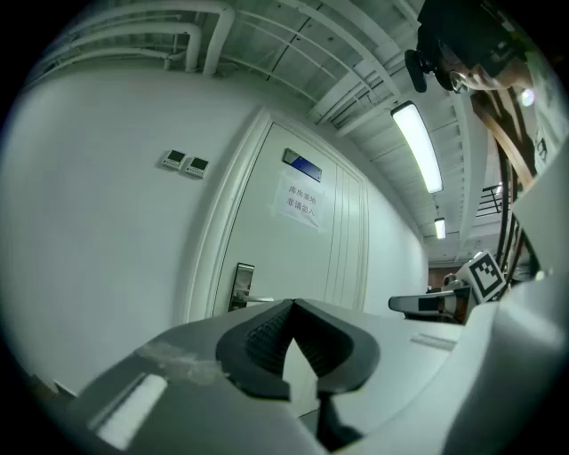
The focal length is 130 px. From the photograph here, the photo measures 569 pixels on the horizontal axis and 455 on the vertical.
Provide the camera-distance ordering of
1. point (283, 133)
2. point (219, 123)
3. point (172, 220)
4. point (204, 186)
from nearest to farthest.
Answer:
point (172, 220)
point (204, 186)
point (219, 123)
point (283, 133)

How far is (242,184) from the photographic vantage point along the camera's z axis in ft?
1.925

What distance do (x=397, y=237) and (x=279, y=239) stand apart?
1502 mm

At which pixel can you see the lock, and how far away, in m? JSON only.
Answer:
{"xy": [242, 285], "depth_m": 0.519}

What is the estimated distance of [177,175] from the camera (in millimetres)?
453

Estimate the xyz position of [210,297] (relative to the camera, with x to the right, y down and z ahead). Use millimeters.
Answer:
(-302, 269, 456)

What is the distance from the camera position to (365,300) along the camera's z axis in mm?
845

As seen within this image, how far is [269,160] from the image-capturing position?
677mm

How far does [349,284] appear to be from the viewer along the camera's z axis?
2.675ft

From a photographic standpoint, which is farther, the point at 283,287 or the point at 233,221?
the point at 283,287

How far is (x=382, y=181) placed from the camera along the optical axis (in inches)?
53.13

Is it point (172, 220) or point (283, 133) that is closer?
point (172, 220)

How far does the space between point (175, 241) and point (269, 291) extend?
0.448 m

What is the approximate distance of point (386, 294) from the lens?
103.2cm

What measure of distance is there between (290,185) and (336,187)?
37.9 cm

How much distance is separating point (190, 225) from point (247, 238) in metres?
0.240

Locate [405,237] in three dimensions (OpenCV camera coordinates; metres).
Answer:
(1.621, 0.114, 1.479)

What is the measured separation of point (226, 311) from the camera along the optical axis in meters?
0.475
